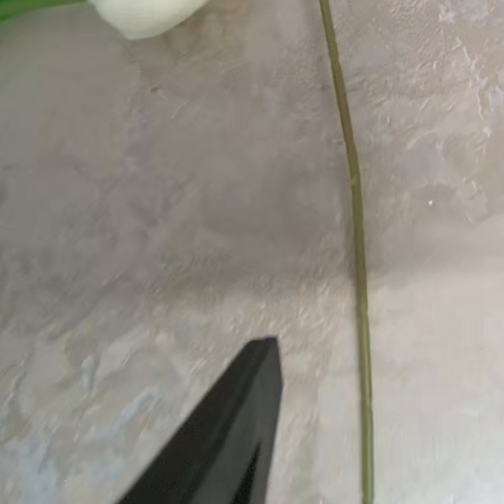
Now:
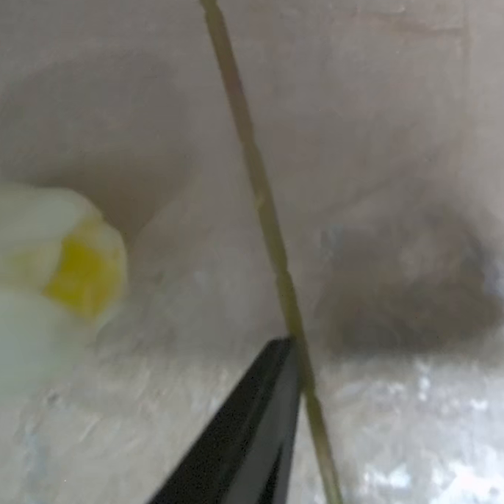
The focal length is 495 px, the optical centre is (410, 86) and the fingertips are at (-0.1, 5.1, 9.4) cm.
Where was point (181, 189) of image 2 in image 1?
out of view
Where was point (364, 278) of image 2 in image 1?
[368, 10]
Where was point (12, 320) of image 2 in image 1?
out of view
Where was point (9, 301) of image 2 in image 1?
out of view
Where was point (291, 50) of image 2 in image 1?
out of view
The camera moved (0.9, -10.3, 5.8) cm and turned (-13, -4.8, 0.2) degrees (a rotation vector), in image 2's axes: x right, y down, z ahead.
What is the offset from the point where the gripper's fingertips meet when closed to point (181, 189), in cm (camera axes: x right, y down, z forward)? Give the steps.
Match in image 1: out of view, so can't triangulate
Depth by eye ≈ 10.8 cm
Right of the camera = (x − centre x) × depth ÷ focal length = (181 − 410) × 10.8 ÷ 495 = -5.0 cm
Down from the camera = (y − centre y) × depth ÷ focal length = (189 − 86) × 10.8 ÷ 495 = 2.2 cm
From the fingertips = (right, down, depth) − fingertips = (-5.0, 2.2, 10.8) − (-0.1, 5.1, 9.4) = (-4.9, -2.9, 1.4) cm
Would the fingertips close on that exact spot? no
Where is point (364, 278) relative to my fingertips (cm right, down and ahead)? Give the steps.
Match in image 1: (368, 10)
Lens distortion: small
Without the rotation = (368, 10) rotated by (13, 4.8, -0.2) degrees = (408, -111)
Parallax in y = -111 − 278 = -389 px
Pixels from centre = -111 − 86 = -197 px
Depth = (focal length × move down − pixels from centre × move ahead) ÷ parallax = (495 × (-10.3) − (-197) × 5.8) ÷ (-389) = (-5098.5 − (-1142.6)) ÷ (-389) = -3955.9 ÷ (-389) = 10.2 cm
Right of the camera ≈ -0.9 cm
Down from the camera ≈ 3.7 cm
From the fingertips = (right, down, depth) − fingertips = (-0.9, 3.7, 10.2) − (-0.1, 5.1, 9.4) = (-0.8, -1.4, 0.8) cm
Would the fingertips close on that exact spot? maybe
